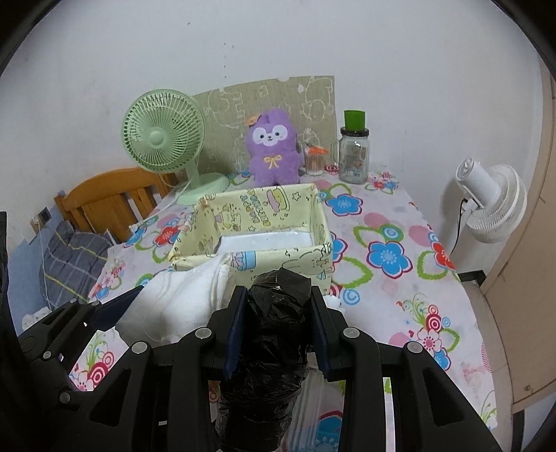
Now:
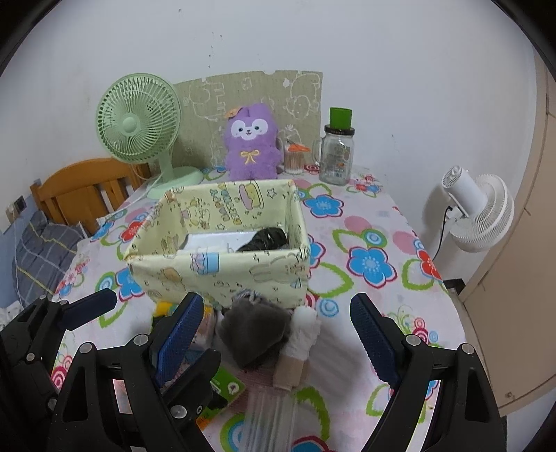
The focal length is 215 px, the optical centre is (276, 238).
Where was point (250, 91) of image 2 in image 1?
[267, 99]
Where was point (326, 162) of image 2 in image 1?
[345, 163]
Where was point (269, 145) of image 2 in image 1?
[290, 149]
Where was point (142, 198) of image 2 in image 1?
[172, 204]
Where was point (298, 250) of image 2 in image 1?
[322, 246]
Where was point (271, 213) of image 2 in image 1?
[297, 214]
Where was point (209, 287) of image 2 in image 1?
[247, 280]
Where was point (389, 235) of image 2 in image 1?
[405, 230]
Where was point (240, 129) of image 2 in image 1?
[262, 136]
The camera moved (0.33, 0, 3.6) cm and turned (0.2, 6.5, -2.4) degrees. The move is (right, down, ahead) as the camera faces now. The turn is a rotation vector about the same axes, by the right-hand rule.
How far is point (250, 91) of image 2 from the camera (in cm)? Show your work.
Same point in image 1: (267, 99)
Lens distortion: too large to triangulate
Depth ≈ 48.0 cm
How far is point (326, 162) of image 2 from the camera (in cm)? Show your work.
Same point in image 1: (345, 163)
Lens distortion: too large to triangulate
Depth ≈ 47.4 cm
